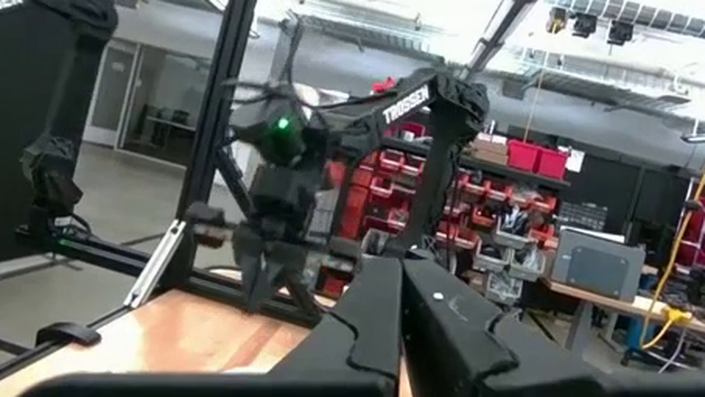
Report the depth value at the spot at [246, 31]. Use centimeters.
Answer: About 75.5 centimeters
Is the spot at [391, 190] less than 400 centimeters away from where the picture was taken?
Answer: Yes
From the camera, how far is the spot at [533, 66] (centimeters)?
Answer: About 449.4 centimeters
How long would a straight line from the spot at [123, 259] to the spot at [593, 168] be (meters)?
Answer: About 3.616 meters
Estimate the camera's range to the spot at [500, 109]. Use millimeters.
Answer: About 4578 millimeters
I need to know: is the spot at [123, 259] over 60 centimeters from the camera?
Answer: Yes
